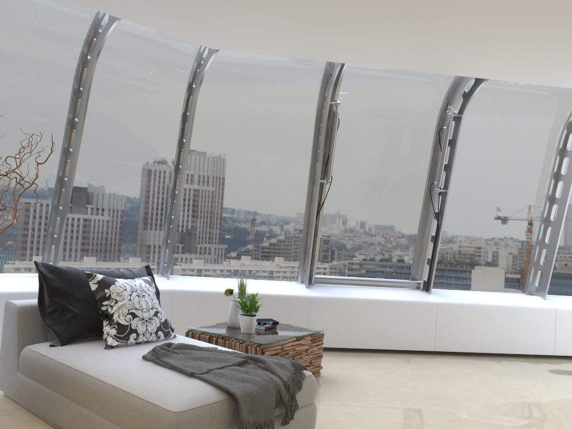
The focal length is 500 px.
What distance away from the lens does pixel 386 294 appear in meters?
5.96

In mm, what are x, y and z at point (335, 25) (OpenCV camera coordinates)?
(377, -1427, 3739)

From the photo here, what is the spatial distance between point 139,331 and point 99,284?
0.45 m

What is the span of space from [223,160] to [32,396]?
10.5ft

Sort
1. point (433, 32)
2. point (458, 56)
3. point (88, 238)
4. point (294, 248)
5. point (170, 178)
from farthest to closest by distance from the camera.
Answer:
point (294, 248) > point (170, 178) > point (88, 238) > point (458, 56) > point (433, 32)

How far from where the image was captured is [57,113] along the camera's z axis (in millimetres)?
4767

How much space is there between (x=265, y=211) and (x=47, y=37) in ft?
9.40

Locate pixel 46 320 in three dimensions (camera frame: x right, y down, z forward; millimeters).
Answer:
(-1684, 747, 3476)

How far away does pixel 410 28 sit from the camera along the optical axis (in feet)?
12.2

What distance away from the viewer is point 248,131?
18.7 feet

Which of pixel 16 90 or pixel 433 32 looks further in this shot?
pixel 16 90

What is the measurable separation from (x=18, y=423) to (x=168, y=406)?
4.49 feet

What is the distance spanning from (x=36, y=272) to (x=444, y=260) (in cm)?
477

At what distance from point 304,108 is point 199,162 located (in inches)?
53.5

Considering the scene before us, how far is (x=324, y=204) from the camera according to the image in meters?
6.00

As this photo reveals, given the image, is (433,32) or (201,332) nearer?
(433,32)

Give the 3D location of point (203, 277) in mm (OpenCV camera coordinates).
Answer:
(-1007, 768, 6057)

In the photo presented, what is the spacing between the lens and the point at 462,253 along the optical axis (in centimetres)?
635

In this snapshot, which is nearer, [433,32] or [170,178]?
[433,32]

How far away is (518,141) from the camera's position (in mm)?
6066

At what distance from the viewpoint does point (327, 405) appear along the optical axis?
3840mm

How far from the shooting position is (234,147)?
5715mm

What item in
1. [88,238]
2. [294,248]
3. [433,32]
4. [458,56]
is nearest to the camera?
[433,32]
